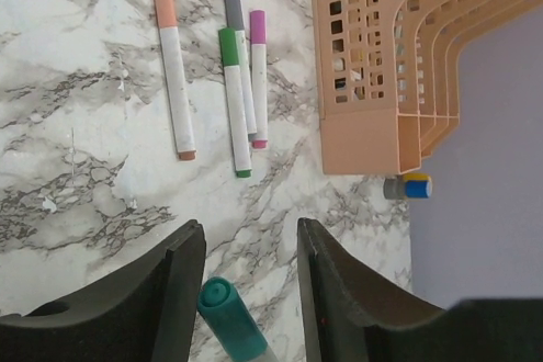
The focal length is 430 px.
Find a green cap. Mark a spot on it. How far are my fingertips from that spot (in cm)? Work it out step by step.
Where the fingertips would meet: at (249, 228), depth ≈ 14.9 cm
Green cap: at (228, 43), depth ≈ 34.7 cm
Forward = object depth − fingertip depth = 34.7 − 14.9 = 19.8 cm
Right of the fingertips ≈ -2.7 cm
Down from the fingertips ≈ -12.4 cm
Total distance = √(forward² + right² + down²) = √(19.8² + (-2.7)² + (-12.4)²) = 23.5 cm
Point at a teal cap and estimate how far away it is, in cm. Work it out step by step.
Location: (221, 306)
Edge pixels: (213, 331), (246, 309)
Size in pixels = √((246 − 213)² + (331 − 309)²) = 40 px
True size ≈ 1.1 cm
Depth = focal length × true size / size in pixels = 430 × 1.1 / 40 = 11.8 cm
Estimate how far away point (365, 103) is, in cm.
45.7
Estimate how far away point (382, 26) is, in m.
0.442
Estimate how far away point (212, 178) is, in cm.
34.0
